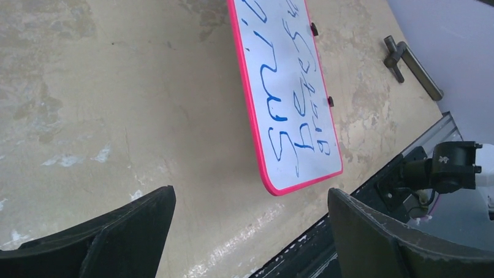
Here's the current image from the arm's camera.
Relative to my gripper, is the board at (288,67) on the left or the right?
right

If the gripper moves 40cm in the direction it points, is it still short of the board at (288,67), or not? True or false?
False.

